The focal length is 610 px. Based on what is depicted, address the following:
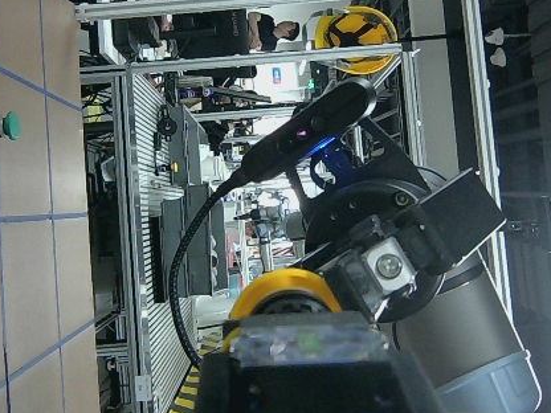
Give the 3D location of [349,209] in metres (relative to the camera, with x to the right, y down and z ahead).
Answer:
(0.038, 0.002, 0.323)

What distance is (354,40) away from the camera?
2336 mm

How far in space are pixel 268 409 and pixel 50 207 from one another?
1.112m

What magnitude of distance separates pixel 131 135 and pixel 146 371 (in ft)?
2.545

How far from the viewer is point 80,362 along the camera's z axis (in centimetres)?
128.6

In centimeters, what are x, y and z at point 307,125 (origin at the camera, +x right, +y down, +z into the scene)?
(1.8, -4.5, 33.8)

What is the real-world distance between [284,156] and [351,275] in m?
0.120

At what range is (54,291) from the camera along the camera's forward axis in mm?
1161

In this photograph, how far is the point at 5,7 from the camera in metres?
0.999

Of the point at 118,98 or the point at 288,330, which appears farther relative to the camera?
the point at 118,98

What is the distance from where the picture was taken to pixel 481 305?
0.439 meters

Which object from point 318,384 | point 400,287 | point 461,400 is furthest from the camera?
point 461,400

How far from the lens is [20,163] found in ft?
3.360

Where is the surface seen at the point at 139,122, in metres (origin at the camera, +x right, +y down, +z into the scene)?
(-0.483, -0.299, 2.159)

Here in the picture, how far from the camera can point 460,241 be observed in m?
0.255

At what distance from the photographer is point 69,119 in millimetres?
1305

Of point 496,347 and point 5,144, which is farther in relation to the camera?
point 5,144

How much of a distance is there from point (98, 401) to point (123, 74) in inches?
45.12

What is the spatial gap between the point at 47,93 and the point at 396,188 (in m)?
1.023

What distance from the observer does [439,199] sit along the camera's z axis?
0.862 feet

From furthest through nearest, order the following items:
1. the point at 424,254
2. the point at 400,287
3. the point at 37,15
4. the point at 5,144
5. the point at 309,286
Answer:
1. the point at 37,15
2. the point at 5,144
3. the point at 424,254
4. the point at 400,287
5. the point at 309,286

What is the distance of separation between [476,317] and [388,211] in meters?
0.162

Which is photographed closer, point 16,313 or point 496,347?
point 496,347
